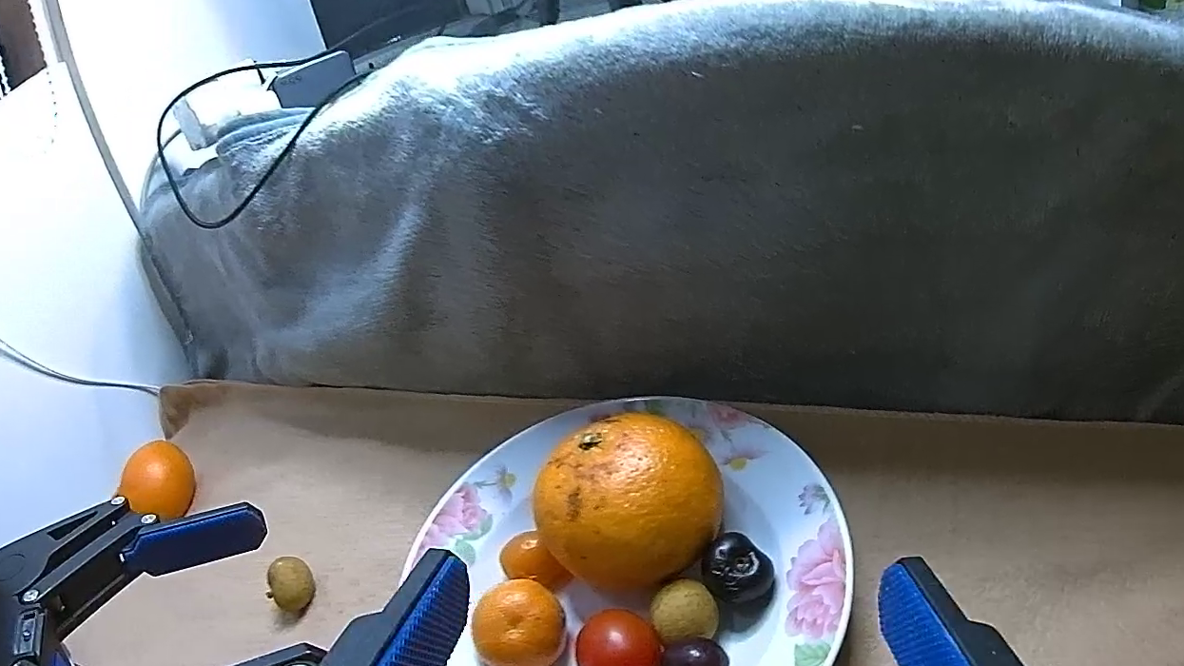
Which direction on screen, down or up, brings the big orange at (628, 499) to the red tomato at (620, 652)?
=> Down
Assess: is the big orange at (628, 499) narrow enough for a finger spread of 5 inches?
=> Yes
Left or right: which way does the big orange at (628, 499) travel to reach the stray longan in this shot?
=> Left
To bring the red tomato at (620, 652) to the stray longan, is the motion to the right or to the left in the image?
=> Left
